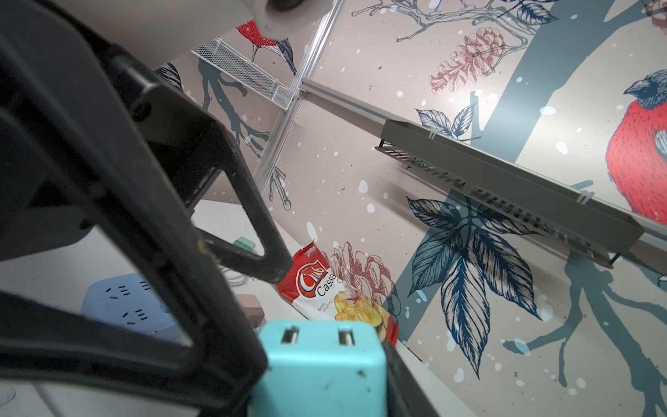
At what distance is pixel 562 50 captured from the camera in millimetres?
553

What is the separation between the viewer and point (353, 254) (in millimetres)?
737

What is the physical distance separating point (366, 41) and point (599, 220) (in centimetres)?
66.8

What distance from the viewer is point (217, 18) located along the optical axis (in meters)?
0.098

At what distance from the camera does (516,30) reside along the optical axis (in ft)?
1.955

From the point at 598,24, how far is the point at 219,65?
0.790 meters

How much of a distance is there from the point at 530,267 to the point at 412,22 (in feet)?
2.036

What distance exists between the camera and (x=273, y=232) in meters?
0.134

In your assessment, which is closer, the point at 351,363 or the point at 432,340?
the point at 351,363

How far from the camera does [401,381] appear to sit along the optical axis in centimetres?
7.5

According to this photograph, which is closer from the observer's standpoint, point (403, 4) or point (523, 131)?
point (523, 131)

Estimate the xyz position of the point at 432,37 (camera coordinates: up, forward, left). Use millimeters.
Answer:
(409, 684, -248)

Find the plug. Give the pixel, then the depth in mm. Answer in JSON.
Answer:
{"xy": [321, 379], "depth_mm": 74}

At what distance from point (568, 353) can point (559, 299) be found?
87 millimetres

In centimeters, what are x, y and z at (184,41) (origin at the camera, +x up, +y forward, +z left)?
(6.2, 10.0, 6.0)

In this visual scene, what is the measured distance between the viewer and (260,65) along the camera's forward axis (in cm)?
74.3

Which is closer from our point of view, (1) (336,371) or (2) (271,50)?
(1) (336,371)

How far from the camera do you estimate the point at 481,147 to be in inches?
23.94
